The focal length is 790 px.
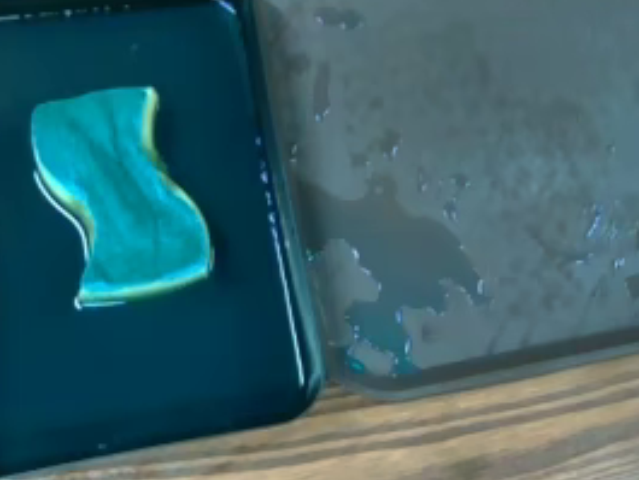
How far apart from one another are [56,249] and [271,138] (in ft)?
0.431

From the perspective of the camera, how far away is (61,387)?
41.4 centimetres

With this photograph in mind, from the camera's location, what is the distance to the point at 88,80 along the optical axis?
460 mm

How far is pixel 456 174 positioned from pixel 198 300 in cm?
16.9

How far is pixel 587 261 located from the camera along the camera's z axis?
1.517 ft

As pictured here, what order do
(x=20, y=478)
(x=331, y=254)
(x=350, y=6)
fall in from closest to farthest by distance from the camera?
(x=20, y=478) → (x=331, y=254) → (x=350, y=6)

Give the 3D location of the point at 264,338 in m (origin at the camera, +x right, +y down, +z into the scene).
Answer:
(-0.030, 0.052, 0.429)

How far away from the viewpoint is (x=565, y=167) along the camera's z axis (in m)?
0.477

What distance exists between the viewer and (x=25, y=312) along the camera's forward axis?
42.2cm

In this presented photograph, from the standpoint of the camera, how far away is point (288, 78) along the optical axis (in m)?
0.475

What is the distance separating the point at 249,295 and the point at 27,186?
13.8 centimetres

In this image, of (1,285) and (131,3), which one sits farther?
(131,3)

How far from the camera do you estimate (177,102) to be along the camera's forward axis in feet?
1.512

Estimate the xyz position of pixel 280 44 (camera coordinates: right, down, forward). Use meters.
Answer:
(-0.024, -0.122, 0.480)

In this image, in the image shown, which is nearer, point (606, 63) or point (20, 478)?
point (20, 478)

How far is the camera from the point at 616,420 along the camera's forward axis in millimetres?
439

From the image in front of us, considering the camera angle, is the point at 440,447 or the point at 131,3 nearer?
the point at 440,447

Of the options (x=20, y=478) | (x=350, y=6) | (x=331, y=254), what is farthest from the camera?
(x=350, y=6)

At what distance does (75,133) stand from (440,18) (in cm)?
23.9

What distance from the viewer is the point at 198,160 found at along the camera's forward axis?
0.452 m

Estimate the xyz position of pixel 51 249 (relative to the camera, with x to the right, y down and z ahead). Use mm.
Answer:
(-145, 4, 432)

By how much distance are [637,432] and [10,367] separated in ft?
1.113

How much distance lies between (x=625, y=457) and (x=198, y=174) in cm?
28.5
